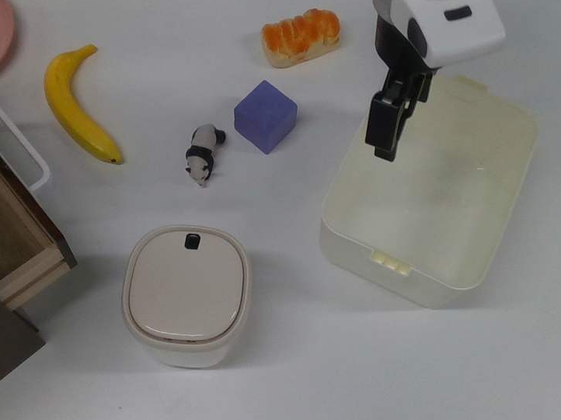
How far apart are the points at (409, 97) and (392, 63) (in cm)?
4.9
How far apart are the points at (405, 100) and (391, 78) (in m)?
0.04
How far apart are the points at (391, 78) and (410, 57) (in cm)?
3.4
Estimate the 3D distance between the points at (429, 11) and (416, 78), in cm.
11.6
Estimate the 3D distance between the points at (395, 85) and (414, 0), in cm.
10.9
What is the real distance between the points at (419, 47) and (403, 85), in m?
0.09
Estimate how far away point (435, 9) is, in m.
0.55
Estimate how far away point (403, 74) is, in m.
0.63
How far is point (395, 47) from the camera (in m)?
0.61
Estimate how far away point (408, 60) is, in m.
0.61
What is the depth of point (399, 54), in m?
0.61
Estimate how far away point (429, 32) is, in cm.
54.0
